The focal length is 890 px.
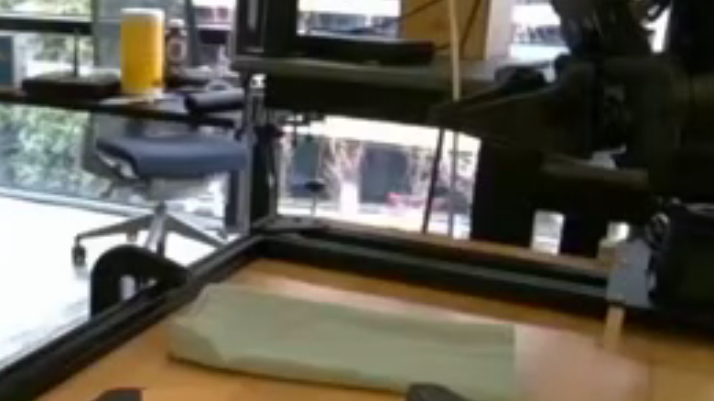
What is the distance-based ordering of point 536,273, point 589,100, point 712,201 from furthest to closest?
point 536,273
point 712,201
point 589,100

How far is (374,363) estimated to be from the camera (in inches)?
23.42

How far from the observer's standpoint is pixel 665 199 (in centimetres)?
73.5

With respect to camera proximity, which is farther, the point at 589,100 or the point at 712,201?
the point at 712,201

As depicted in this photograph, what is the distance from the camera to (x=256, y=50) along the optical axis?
1272mm

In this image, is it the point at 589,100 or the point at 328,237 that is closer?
the point at 589,100

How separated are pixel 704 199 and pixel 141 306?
42.4cm

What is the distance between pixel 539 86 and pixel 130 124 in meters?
2.56

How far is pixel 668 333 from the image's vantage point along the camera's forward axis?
2.439 feet

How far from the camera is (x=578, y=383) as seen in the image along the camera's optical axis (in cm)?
62.6

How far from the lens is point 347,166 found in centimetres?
280.1

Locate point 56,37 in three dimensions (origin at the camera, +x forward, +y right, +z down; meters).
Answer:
(3.517, -1.222, -0.667)

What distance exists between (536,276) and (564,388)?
8.66 inches

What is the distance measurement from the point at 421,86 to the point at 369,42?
15.0 cm

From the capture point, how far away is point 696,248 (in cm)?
73.1

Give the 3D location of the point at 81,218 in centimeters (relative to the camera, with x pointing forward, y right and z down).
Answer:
(371.2, -119.3, 7.3)

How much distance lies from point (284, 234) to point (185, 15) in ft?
8.07

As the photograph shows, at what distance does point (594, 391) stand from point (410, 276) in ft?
0.75

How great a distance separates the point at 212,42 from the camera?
3.35 meters

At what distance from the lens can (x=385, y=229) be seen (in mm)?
935

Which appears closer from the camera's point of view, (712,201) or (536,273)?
(712,201)

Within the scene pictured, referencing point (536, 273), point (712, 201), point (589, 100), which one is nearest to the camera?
point (589, 100)

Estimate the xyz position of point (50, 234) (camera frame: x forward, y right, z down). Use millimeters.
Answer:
(3566, -1280, 138)
